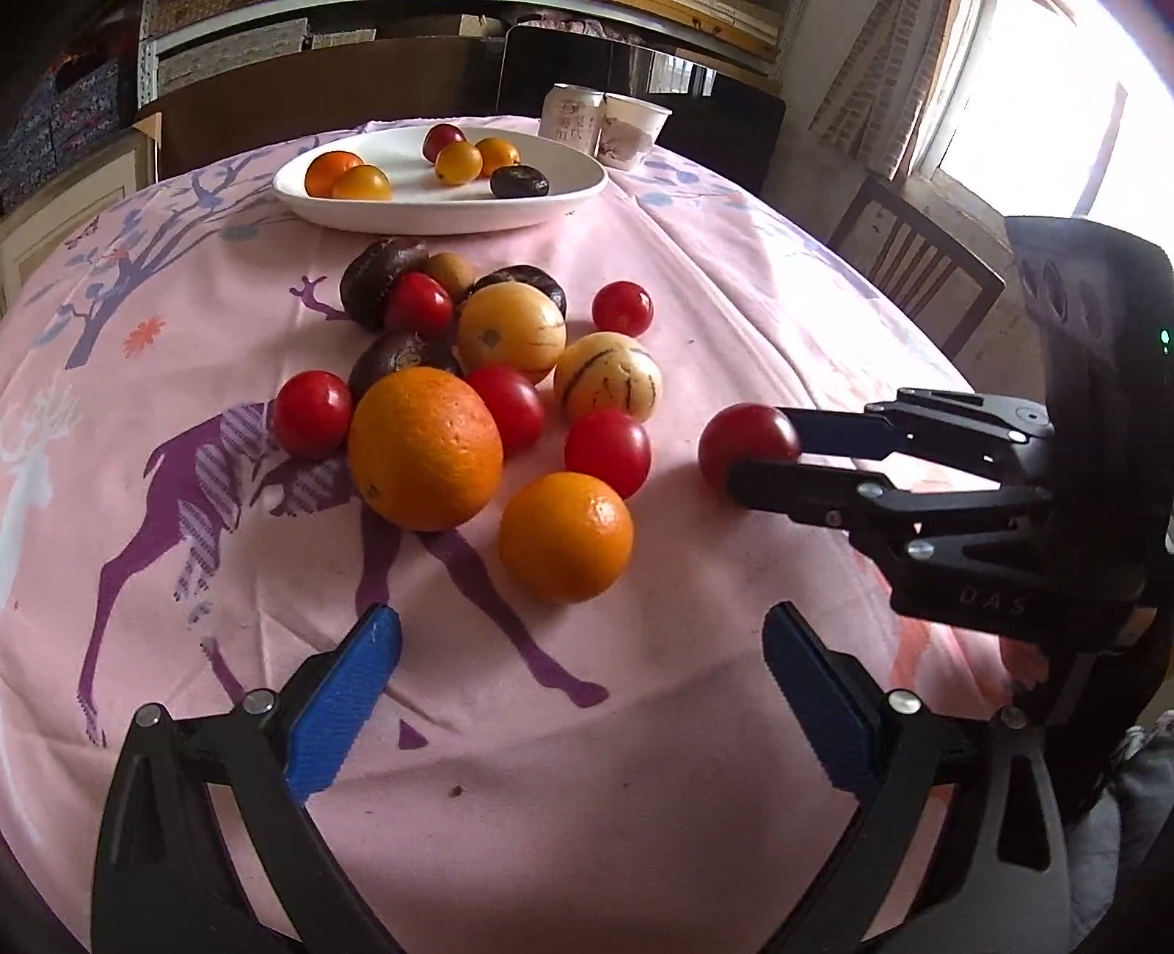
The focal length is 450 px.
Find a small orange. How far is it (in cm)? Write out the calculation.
Location: (564, 538)
Edge pixels: (520, 583), (613, 490)
Span in pixels = √((613 - 520)² + (583 - 490)²) = 132 px
Physical span ≈ 3.4 cm
Distance = focal length · physical span / span in pixels = 450 · 3.4 / 132 = 11.6 cm
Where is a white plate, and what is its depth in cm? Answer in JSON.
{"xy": [422, 207], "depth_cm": 19.3}
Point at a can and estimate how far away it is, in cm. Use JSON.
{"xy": [572, 111], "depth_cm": 33.8}
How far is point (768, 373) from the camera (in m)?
0.219
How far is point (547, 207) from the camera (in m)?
0.229
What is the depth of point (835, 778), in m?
0.063
